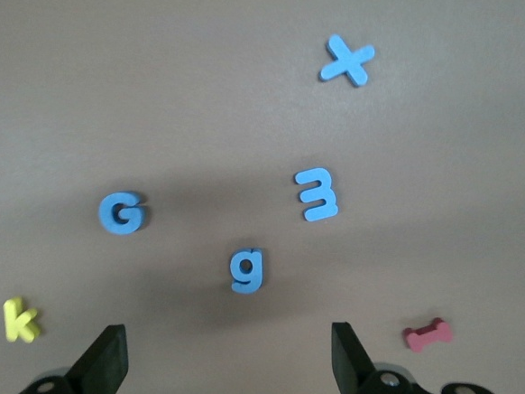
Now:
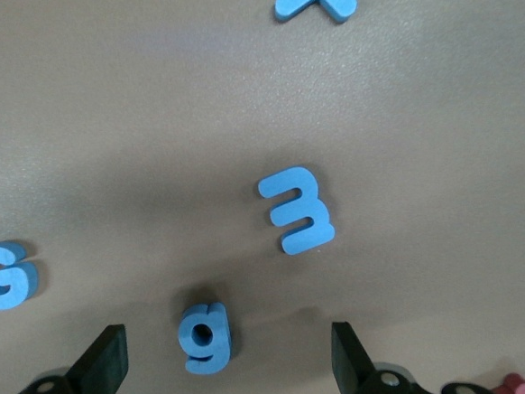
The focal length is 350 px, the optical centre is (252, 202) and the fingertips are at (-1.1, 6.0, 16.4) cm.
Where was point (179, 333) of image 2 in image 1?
[230, 263]
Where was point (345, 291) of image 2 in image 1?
[340, 250]
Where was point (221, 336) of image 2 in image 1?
[258, 268]
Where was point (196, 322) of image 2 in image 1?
[243, 257]
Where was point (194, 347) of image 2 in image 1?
[239, 274]
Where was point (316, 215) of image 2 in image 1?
[328, 198]
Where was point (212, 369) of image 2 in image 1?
[248, 290]
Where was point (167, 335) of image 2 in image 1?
[220, 266]
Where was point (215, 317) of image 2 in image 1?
[256, 255]
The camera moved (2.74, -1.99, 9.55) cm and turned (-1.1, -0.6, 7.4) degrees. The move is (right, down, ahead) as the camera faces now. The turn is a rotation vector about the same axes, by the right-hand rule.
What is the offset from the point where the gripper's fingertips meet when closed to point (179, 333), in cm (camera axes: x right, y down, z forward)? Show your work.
Match in image 1: (230, 263)
Lens distortion: small
Corrected for the turn = (230, 263) rotated by (1.1, 0.6, -7.4) degrees = (241, 258)
Parallax in y = 258 - 333 = -75 px
Pixels from centre = 258 - 202 = 56 px
Depth = (focal length * move down - pixels from centre * move ahead) / parallax = (350 * (-1.99) - 56 * 9.55) / (-75) = (-696.5 - 534.8) / (-75) = -1231.3 / (-75) = 16.4 cm
Right of the camera = (x - centre x) * depth / focal length = (179 - 252) * 16.4 / 350 = -3.4 cm
Down from the camera = (y - centre y) * depth / focal length = (333 - 202) * 16.4 / 350 = 6.1 cm
Offset = (right, down, depth) - fingertips = (-3.4, 6.1, 16.4) - (-1.1, 6.0, 16.4) = (-2.3, 0.1, 0.0) cm
Is that point where the fingertips would close? maybe
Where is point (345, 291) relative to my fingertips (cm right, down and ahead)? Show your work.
Match in image 1: (340, 250)
Lens distortion: small
Corrected for the turn = (340, 250) rotated by (1.1, 0.6, -7.4) degrees = (349, 231)
Parallax in y = 231 - 291 = -60 px
Pixels from centre = 231 - 202 = 29 px
Depth = (focal length * move down - pixels from centre * move ahead) / parallax = (350 * (-1.99) - 29 * 9.55) / (-60) = (-696.5 - 276.95) / (-60) = -973.45 / (-60) = 16.2 cm
Right of the camera = (x - centre x) * depth / focal length = (345 - 252) * 16.2 / 350 = 4.3 cm
Down from the camera = (y - centre y) * depth / focal length = (291 - 202) * 16.2 / 350 = 4.1 cm
Offset = (right, down, depth) - fingertips = (4.3, 4.1, 16.2) - (-1.1, 6.0, 16.4) = (5.4, -1.9, -0.2) cm
Is that point where the fingertips would close? no
